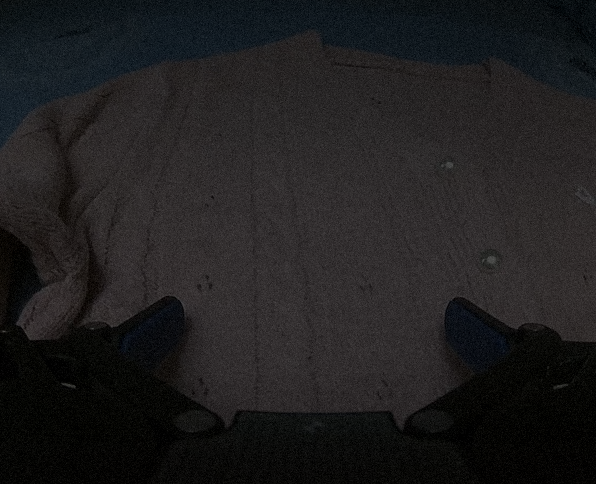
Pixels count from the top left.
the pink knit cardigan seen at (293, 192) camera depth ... 8.3 inches
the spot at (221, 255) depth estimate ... 7.2 inches
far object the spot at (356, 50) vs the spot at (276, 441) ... the spot at (356, 50)
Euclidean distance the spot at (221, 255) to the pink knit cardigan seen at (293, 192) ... 2.1 inches
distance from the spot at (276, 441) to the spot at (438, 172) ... 7.8 inches
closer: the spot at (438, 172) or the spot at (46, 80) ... the spot at (438, 172)
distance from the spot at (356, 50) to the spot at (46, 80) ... 10.8 inches
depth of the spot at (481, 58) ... 13.3 inches
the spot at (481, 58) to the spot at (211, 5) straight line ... 11.9 inches
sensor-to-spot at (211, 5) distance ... 15.6 inches
